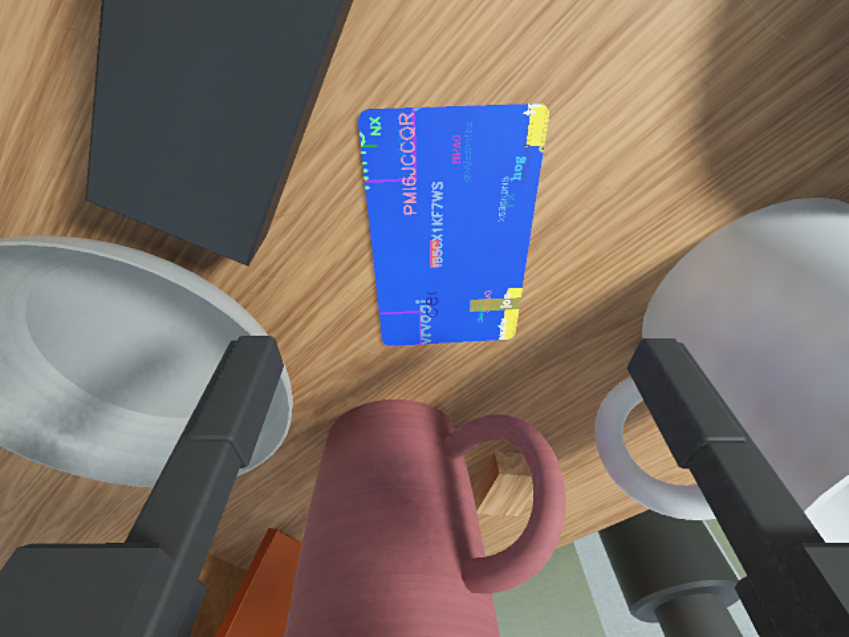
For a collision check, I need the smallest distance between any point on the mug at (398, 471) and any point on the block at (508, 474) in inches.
0.8
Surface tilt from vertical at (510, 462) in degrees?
0
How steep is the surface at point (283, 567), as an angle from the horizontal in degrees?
69
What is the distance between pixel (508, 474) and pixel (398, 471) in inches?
3.0
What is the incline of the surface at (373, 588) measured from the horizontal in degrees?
90
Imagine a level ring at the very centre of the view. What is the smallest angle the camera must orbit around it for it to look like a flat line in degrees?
53
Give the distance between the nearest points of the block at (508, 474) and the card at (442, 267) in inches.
3.1
